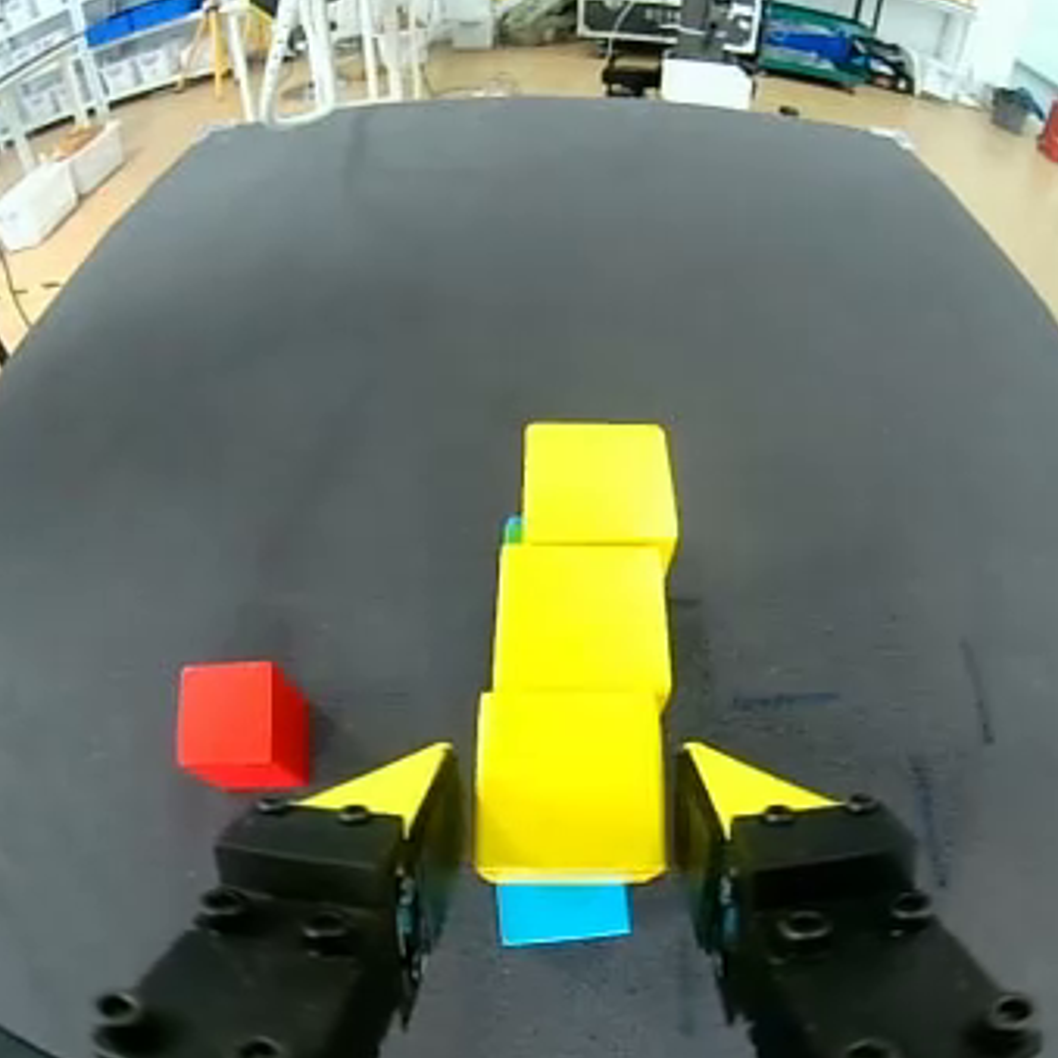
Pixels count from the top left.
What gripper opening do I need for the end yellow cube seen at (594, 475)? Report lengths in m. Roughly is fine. 0.03 m
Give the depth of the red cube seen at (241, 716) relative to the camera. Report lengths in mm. 154 mm
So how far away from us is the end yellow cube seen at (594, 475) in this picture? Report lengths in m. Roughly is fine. 0.13 m
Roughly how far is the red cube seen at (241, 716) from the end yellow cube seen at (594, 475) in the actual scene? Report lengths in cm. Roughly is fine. 12 cm
